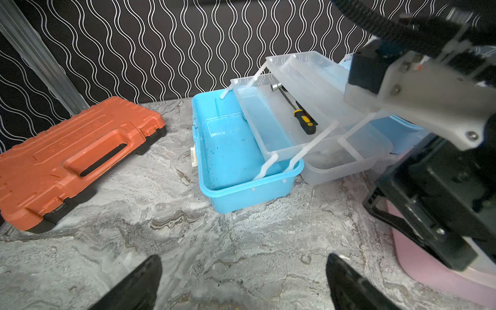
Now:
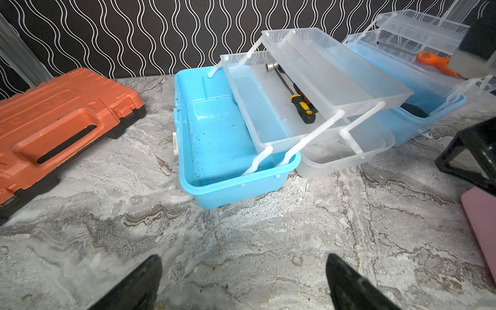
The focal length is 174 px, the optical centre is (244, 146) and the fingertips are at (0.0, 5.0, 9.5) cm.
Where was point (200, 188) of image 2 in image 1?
[216, 192]
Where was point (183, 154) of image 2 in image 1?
[201, 165]
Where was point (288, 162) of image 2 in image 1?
[293, 168]
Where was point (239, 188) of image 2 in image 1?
[250, 192]
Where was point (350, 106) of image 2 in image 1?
[344, 117]
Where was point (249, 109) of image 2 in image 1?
[257, 123]
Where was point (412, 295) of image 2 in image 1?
[419, 292]
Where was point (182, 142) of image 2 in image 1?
[200, 154]
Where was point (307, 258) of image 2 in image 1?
[314, 257]
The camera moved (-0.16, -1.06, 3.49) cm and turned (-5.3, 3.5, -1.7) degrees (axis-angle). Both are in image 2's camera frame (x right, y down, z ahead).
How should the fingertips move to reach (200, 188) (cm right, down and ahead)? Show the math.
Match in image 1: (216, 192)
Lens distortion: small, but non-square pixels can throw off triangulation
Estimated depth ≈ 19.8 cm
Right of the camera ≈ -5.1 cm
Down from the camera ≈ 4.5 cm
From the fingertips = (right, down, depth) - fingertips = (-5.1, 4.5, 19.8) - (0.0, 5.0, 9.5) = (-5.1, -0.5, 10.3) cm
Between the fingers? no
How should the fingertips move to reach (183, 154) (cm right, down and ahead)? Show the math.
Match in image 1: (201, 165)
Lens distortion: small
Corrected for the turn = (201, 165) rotated by (5.3, -3.5, 1.7) degrees = (189, 148)
Shift in x = 189 - 183 = 6 px, too small to triangulate
Estimated depth ≈ 22.3 cm
Right of the camera = (x - centre x) · depth / focal length = (183 - 244) · 22.3 / 174 = -7.8 cm
Down from the camera = (y - centre y) · depth / focal length = (154 - 146) · 22.3 / 174 = 1.0 cm
From the fingertips = (right, down, depth) - fingertips = (-7.8, 1.0, 22.3) - (0.0, 5.0, 9.5) = (-7.8, -4.0, 12.8) cm
Between the fingers? no
